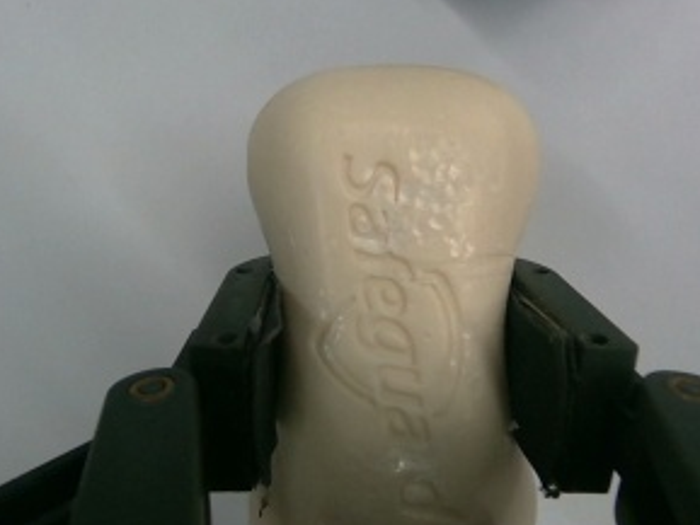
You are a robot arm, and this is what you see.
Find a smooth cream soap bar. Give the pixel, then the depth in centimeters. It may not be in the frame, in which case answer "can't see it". (393, 279), 8.0 centimeters
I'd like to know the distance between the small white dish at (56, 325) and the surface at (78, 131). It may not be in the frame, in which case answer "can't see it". can't see it
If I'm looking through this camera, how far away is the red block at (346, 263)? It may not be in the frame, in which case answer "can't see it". can't see it
